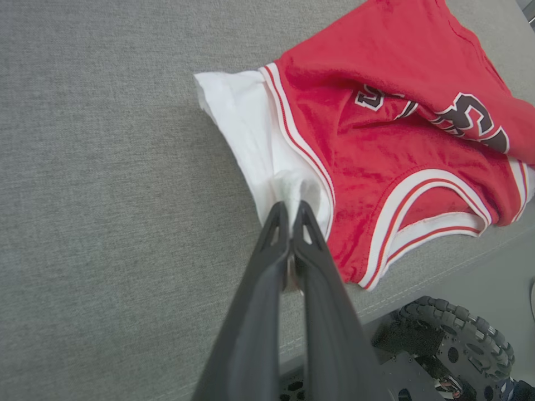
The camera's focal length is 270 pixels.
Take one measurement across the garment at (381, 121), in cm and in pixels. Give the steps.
Actual size ≈ 21.0 cm
Edges: (335, 22), (436, 237)
Apparent size = √((436 − 335)² + (237 − 22)²) = 238 px
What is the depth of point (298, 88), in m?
0.197
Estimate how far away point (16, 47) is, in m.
0.146
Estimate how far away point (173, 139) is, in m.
0.168
